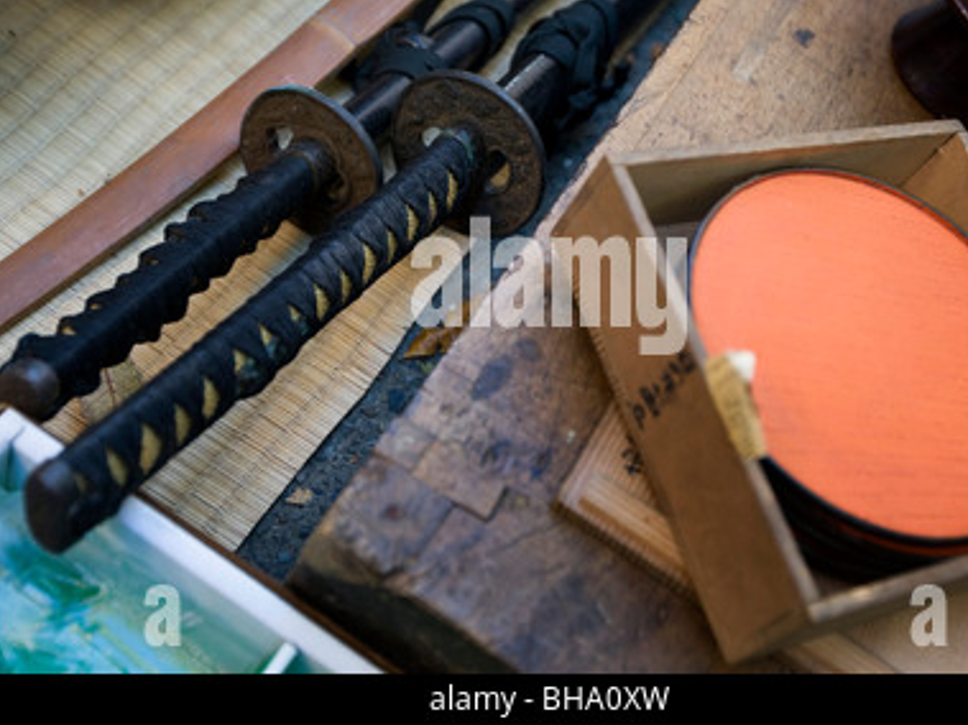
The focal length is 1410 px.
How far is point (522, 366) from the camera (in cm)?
55.9
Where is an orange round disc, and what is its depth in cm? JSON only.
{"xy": [882, 356], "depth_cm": 51.3}
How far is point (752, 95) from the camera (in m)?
0.672
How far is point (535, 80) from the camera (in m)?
0.705
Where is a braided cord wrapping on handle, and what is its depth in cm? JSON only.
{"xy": [246, 345], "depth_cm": 53.6}
